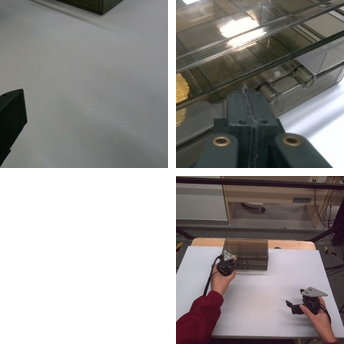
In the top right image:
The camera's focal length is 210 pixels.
Question: the spot at pixel (x=343, y=118) further than 0.1 meters from cam
Answer: Yes.

Question: Does the spot at pixel (x=295, y=108) sit beyond the 0.1 meters mark from the camera?
Answer: Yes.

Question: Need the farther of the spot at pixel (x=258, y=157) and the spot at pixel (x=340, y=92) from the camera.
Answer: The spot at pixel (x=340, y=92).

Question: Given the spot at pixel (x=330, y=130) and the spot at pixel (x=271, y=34), return the one closer to the camera.
Answer: That would be the spot at pixel (x=271, y=34).

Question: The spot at pixel (x=321, y=80) — depth, in m?
Answer: About 0.213 meters from the camera.

Question: dist the spot at pixel (x=340, y=92) to the spot at pixel (x=343, y=118), in m?
Answer: About 0.034 meters, straight-line.

